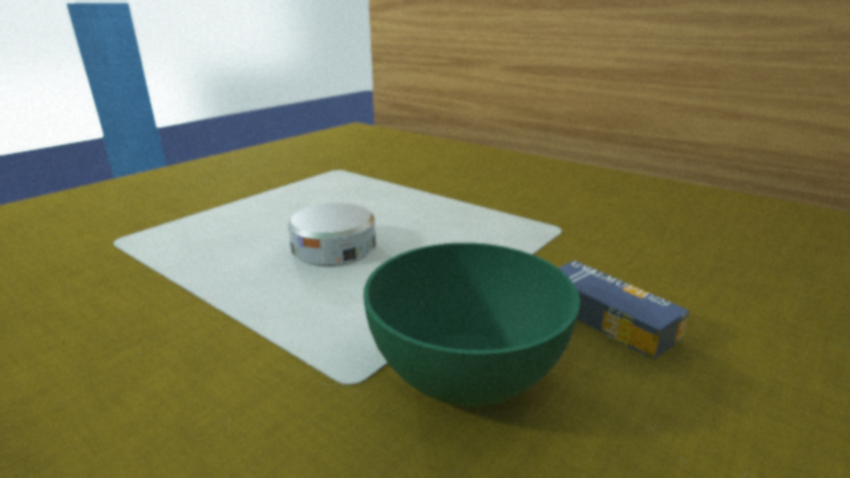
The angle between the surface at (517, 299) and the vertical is 26°.
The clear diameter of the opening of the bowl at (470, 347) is 13 cm.
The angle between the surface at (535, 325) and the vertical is 32°.
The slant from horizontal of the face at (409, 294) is 68°.
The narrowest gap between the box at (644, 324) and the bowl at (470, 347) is 5 cm.
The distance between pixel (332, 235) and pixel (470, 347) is 18 cm.
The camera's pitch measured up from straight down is 65°.
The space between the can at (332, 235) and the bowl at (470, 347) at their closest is 12 cm.
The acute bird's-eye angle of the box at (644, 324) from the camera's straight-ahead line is 38°.
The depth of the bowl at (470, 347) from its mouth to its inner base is 6 cm.
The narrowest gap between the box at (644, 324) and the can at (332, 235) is 17 cm.
